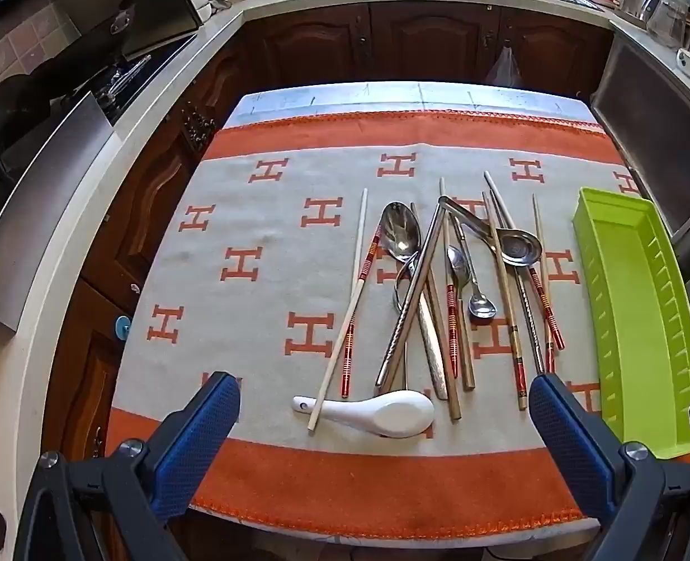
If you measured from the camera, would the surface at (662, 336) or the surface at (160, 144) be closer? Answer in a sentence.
In this photo, of the surface at (662, 336) and the surface at (160, 144), the one closer to the camera is the surface at (662, 336).
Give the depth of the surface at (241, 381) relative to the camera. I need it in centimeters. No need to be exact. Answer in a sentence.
The camera is separated from the surface at (241, 381) by 31 cm.
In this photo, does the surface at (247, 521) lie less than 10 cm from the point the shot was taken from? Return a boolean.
false
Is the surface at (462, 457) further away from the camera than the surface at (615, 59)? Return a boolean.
false
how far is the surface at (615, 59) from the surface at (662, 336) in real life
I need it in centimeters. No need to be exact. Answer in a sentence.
distance from the surface at (662, 336) to the surface at (615, 59) is roughly 91 cm
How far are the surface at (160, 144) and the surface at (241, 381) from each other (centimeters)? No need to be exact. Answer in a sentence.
The Euclidean distance from the surface at (160, 144) to the surface at (241, 381) measures 45 cm.
